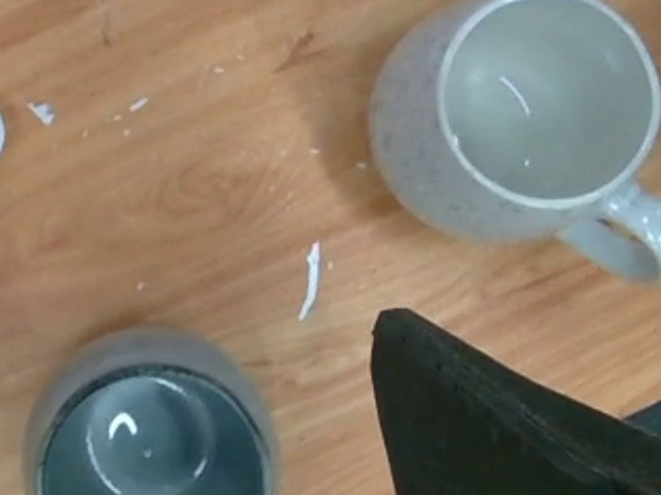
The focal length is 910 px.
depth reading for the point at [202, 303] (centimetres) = 39.0
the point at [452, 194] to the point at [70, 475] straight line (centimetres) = 17.8
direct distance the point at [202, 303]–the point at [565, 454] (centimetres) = 30.6
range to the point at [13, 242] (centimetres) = 37.3
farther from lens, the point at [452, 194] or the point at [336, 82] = point at [336, 82]
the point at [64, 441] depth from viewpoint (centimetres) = 34.1
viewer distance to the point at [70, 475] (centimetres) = 34.0
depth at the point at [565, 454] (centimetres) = 9.4
